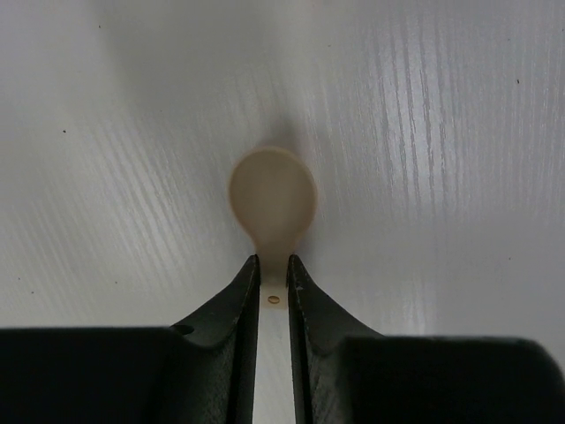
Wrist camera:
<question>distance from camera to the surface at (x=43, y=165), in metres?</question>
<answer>From the viewpoint of this photo, the surface at (x=43, y=165) is 0.145 metres away.</answer>
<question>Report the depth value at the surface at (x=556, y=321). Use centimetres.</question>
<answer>From where the picture was taken, the surface at (x=556, y=321) is about 14.9 centimetres away.</answer>
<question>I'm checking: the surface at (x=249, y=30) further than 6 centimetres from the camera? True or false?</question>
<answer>True</answer>
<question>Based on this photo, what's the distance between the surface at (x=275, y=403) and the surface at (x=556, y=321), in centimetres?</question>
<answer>Between the surface at (x=275, y=403) and the surface at (x=556, y=321), the distance is 13.8 centimetres.</answer>
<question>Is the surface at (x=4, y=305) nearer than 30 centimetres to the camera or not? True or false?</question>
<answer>True</answer>
